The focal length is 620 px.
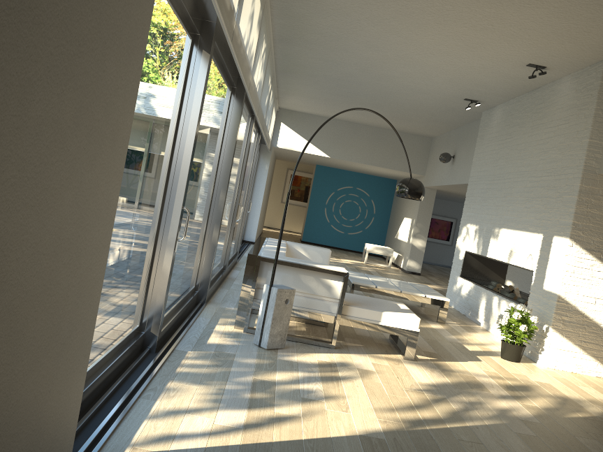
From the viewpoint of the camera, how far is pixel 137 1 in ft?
6.32

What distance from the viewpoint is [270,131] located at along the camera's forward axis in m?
12.2

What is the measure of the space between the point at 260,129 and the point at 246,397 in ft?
21.1

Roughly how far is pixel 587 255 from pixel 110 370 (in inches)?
185

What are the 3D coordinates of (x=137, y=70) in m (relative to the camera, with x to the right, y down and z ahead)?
(-0.55, -0.52, 2.08)

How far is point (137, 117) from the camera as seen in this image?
10.1ft

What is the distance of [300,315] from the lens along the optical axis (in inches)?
205

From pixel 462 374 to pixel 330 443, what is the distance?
2337mm

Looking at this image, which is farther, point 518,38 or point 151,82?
point 518,38

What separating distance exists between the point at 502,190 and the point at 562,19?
10.8ft

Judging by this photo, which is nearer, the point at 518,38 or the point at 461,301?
the point at 518,38

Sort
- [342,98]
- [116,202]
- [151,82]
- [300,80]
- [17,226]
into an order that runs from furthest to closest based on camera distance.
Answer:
[342,98], [300,80], [151,82], [116,202], [17,226]

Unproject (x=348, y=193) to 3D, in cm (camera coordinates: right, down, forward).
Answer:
(130, -89, 1712)

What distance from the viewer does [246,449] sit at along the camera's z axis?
9.35 feet

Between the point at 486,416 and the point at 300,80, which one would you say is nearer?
the point at 486,416

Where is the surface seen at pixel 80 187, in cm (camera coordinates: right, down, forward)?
(-62, -11, 174)

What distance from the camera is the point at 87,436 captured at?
8.89 ft

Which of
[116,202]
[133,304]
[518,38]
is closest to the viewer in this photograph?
[116,202]

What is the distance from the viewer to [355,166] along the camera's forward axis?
15.0m

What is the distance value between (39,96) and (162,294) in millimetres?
2884

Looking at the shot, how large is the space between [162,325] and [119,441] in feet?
5.13

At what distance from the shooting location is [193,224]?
16.7ft

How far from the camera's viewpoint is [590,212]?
6.03 metres
